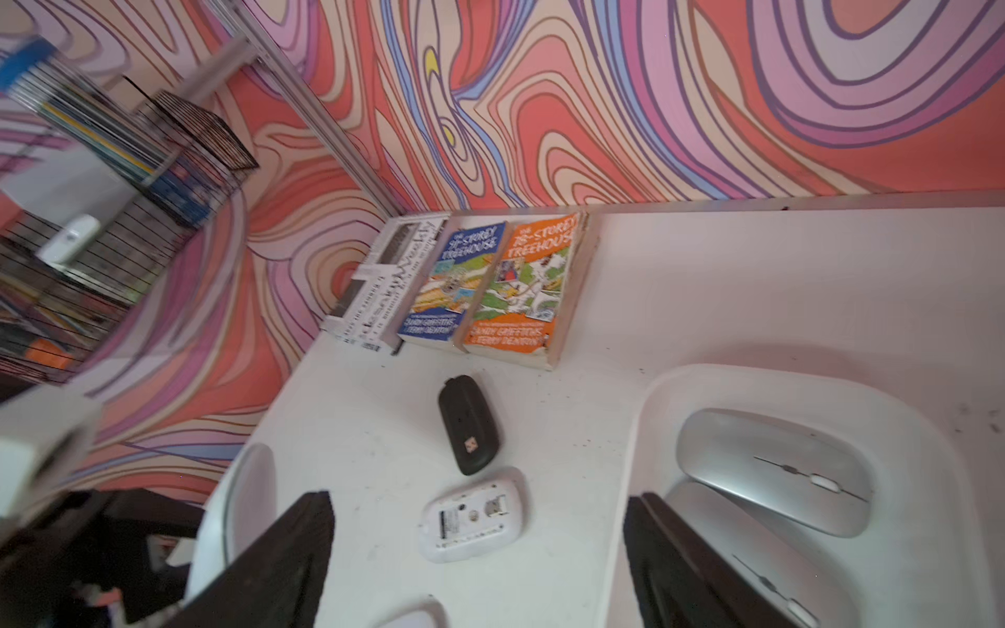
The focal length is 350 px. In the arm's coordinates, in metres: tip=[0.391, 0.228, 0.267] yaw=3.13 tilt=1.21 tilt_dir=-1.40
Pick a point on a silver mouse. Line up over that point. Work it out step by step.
Silver mouse: pixel (762, 459)
Spot straight below the gripper: (634, 594)
Offset right in the picture ≈ 0.115 m
Offset up in the picture ≈ 0.074 m
Picture right, in the arm's axes = (cos(yaw), sin(yaw)) = (cos(3.13), sin(3.13)) = (-1.000, 0.012)
Picture up, in the arm's axes = (-sin(yaw), cos(yaw)) = (-0.012, -1.000)
Move = offset right × picture right + offset up × picture up = 0.115 × (-1.000, 0.012) + 0.074 × (-0.012, -1.000) = (-0.116, -0.073) m
New position = tip + move = (0.391, 0.228) + (-0.116, -0.073) = (0.275, 0.155) m
Distance to move = √((-0.116)² + (-0.073)²) = 0.137 m
Already lined up (within 0.02 m)? 0.137 ≥ 0.02, so no
